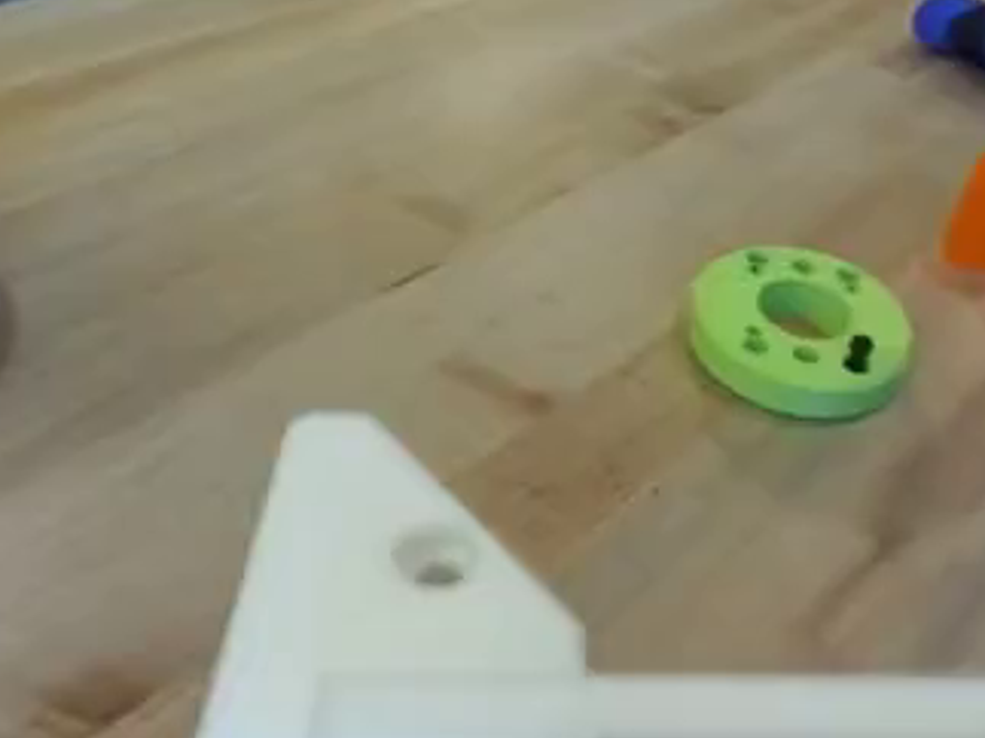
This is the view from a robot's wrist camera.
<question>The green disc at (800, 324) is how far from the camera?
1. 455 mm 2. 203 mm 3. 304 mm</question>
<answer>1.</answer>
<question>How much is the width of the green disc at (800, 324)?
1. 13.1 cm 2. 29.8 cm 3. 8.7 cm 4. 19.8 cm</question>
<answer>3.</answer>
